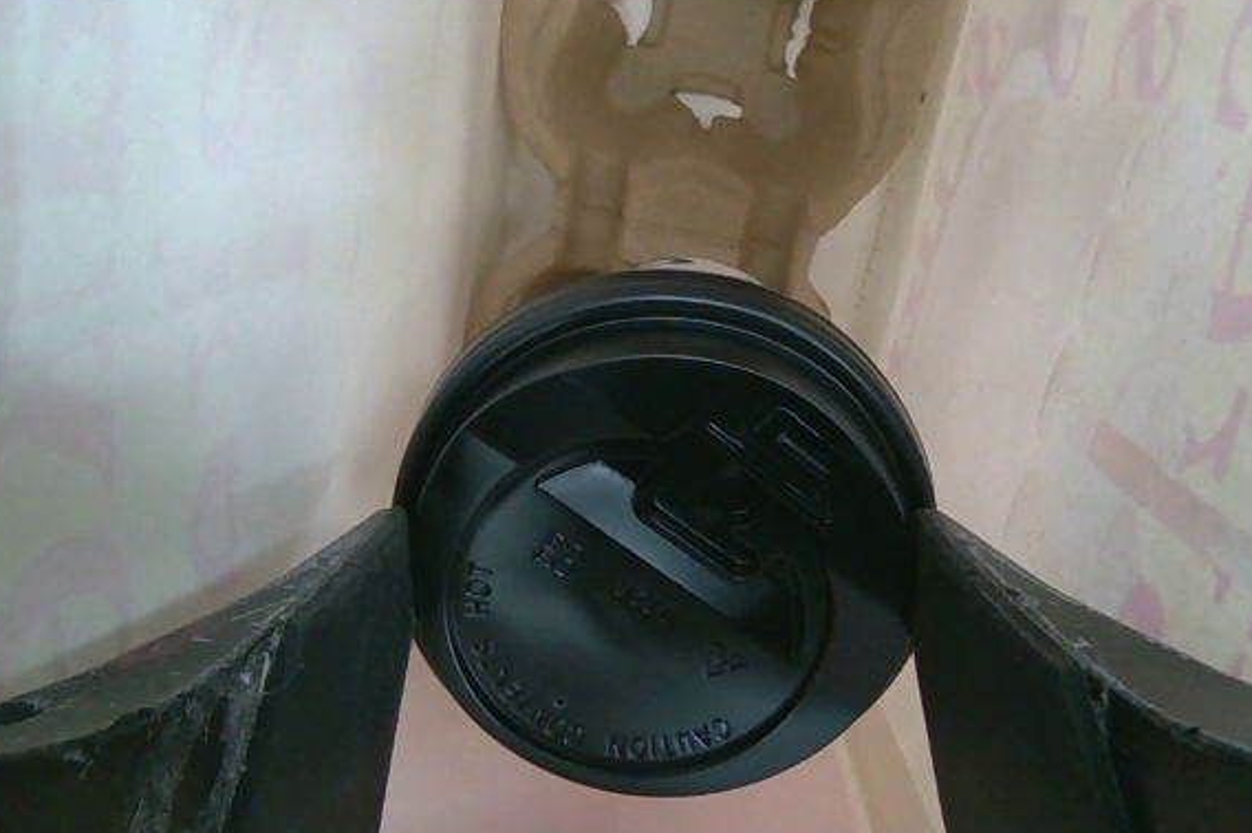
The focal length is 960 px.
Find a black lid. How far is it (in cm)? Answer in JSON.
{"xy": [662, 492], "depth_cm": 13.1}
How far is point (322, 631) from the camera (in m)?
0.10
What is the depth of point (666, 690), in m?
0.14
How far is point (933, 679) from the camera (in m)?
0.13
